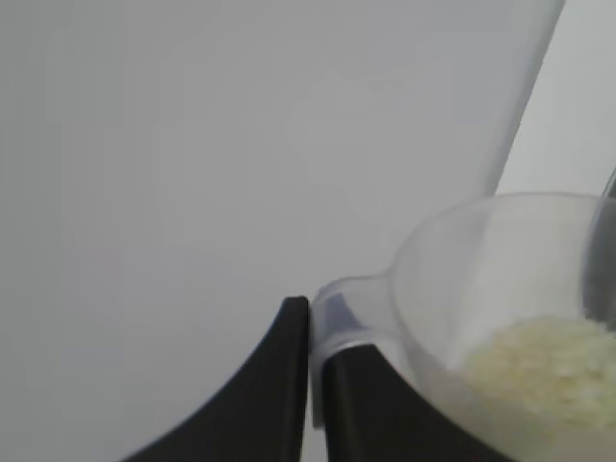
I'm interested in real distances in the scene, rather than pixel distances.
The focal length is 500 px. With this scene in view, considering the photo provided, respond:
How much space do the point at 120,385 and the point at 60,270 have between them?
104 millimetres

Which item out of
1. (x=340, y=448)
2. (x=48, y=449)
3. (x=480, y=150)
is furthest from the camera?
(x=480, y=150)

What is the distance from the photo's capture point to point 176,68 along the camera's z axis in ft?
1.42

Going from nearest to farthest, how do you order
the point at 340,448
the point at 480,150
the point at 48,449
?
the point at 340,448
the point at 48,449
the point at 480,150

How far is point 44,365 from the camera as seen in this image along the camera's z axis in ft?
1.30

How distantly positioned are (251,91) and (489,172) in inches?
9.41

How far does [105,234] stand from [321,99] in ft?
0.72

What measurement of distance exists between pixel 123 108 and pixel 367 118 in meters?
0.21

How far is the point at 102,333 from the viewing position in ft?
1.33

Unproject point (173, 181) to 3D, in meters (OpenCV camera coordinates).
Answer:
(-0.119, -0.031, 0.423)

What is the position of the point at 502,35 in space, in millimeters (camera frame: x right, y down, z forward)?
(189, -183, 501)

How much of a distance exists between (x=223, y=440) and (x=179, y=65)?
1.362ft

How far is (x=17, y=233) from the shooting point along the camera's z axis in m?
0.40

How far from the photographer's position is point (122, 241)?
41.2cm

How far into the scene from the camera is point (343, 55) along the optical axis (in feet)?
1.52

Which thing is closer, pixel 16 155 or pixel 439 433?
pixel 439 433

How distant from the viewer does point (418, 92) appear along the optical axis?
1.566ft

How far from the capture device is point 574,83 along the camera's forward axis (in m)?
0.44

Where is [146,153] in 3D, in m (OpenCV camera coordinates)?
(-0.141, -0.054, 0.421)

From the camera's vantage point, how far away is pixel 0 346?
39.2 cm

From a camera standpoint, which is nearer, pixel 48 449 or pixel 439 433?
pixel 439 433

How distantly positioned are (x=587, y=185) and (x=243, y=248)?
0.894ft
